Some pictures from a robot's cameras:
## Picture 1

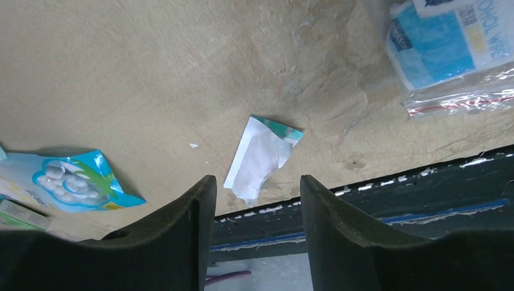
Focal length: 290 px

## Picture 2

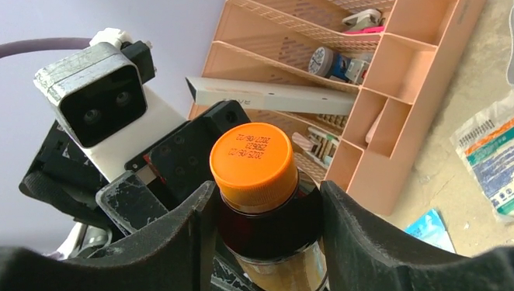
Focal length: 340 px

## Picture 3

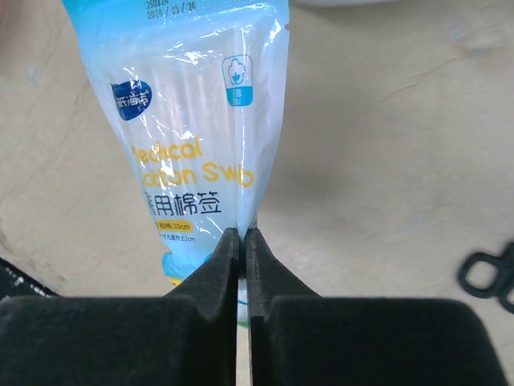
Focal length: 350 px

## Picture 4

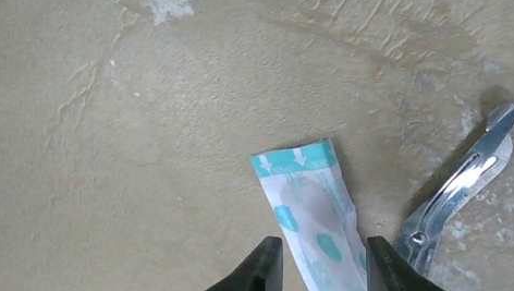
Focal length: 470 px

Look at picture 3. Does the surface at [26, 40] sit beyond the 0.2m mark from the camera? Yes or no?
Yes.

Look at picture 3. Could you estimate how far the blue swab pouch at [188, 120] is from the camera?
Around 0.136m.

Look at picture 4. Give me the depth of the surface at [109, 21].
Roughly 0.159m.

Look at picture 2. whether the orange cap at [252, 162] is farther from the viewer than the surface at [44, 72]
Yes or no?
No.

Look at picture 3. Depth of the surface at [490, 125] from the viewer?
Roughly 0.241m from the viewpoint.

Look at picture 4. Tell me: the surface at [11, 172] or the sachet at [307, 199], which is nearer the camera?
The sachet at [307, 199] is closer.

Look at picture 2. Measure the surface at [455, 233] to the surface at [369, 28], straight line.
Estimated: 0.380m.

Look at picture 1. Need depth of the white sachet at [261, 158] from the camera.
That's 0.178m.

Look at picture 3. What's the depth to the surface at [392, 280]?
It's 0.273m away.

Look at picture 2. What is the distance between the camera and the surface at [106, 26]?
0.615m from the camera.

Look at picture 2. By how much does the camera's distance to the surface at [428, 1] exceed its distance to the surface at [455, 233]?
Something like 0.086m.

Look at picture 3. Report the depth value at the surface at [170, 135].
It's 0.140m away.

